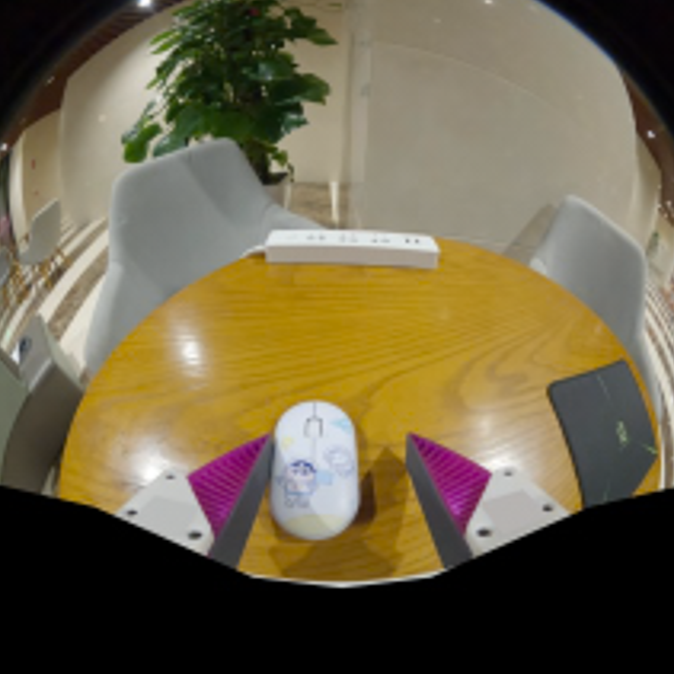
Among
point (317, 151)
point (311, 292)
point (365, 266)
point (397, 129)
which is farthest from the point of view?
point (317, 151)

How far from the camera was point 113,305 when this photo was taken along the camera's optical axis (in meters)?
0.517

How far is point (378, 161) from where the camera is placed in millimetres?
657

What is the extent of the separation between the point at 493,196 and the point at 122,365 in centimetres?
101.0

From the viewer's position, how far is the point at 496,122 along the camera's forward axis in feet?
1.726

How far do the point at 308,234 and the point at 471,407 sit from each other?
29.3cm

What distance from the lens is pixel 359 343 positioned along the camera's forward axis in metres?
0.272

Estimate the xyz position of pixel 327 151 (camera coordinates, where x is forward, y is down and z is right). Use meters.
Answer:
(2.605, -2.049, -0.116)

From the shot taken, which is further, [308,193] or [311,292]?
[308,193]

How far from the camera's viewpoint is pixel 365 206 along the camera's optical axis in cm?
75.8

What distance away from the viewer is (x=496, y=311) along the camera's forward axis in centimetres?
31.0

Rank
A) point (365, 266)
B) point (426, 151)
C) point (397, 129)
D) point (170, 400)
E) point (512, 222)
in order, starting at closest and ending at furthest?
point (170, 400)
point (365, 266)
point (397, 129)
point (426, 151)
point (512, 222)

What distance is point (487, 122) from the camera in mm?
533

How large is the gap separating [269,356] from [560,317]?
1.300 feet

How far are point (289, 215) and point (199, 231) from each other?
11.98 inches

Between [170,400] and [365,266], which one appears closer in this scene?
[170,400]

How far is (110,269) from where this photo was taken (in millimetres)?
600

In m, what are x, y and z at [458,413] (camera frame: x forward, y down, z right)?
(0.220, 0.067, 0.105)

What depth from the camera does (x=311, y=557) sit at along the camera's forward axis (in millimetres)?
144

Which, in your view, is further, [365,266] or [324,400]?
[365,266]

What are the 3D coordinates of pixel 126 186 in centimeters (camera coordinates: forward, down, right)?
(57.8, -46.8, -66.8)

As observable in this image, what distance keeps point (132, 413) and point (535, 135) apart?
114.7cm

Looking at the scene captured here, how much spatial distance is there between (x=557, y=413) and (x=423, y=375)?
156mm
